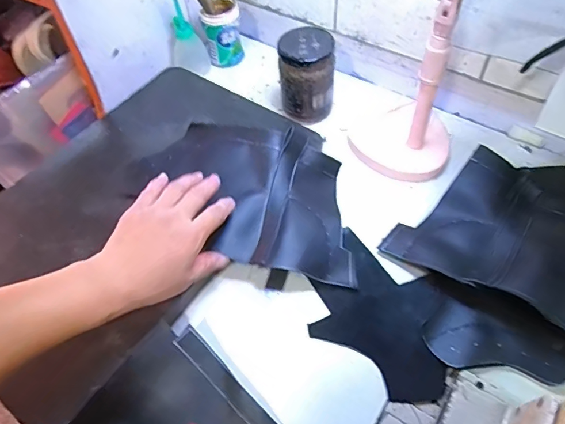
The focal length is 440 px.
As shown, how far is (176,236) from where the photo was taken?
36.5cm

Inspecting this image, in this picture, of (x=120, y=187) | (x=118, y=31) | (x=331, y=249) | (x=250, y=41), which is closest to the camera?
(x=331, y=249)

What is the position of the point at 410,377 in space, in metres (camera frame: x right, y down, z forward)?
(0.111, 0.144, 0.383)

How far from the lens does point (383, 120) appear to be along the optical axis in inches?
21.63

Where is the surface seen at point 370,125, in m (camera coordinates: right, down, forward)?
(0.109, -0.107, 0.545)

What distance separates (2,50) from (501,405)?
28.69 inches

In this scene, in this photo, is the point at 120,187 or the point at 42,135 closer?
the point at 120,187

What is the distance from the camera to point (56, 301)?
308mm

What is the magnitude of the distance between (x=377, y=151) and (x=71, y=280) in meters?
0.357

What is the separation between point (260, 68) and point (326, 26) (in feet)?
0.349

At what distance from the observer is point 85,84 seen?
0.550 m

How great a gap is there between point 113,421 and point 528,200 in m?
0.448

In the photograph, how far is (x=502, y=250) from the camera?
0.423m

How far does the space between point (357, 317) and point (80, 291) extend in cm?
23.7

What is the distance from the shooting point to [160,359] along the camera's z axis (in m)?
0.384

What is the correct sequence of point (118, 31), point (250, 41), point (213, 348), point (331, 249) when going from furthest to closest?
point (250, 41) → point (118, 31) → point (331, 249) → point (213, 348)

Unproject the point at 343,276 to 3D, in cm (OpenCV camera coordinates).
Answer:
(6.0, 6.2, 42.8)

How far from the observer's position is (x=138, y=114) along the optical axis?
55.8cm

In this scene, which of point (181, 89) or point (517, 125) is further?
point (181, 89)

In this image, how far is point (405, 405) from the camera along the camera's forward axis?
1.219 feet

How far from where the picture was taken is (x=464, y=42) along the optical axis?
0.507 meters

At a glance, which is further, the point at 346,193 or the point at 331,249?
the point at 346,193

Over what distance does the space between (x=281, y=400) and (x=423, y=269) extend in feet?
0.608
